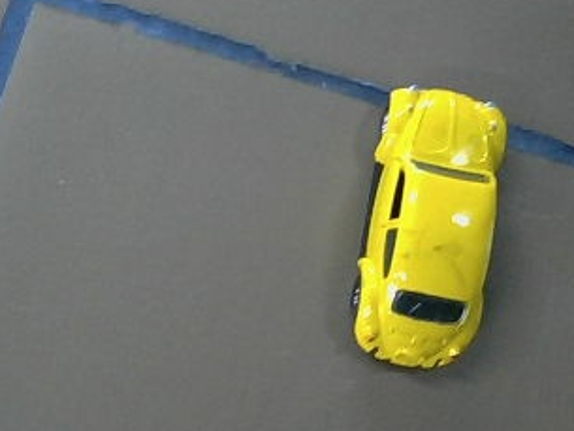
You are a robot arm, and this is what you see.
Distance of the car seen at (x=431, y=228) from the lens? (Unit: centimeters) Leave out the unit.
31.5
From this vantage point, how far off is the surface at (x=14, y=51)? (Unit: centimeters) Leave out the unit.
34.2
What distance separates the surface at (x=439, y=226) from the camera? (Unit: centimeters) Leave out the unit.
31.5
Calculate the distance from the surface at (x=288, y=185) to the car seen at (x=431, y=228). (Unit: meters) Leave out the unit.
0.064
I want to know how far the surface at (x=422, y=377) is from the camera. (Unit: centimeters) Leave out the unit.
34.7
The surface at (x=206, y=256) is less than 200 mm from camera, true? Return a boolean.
False
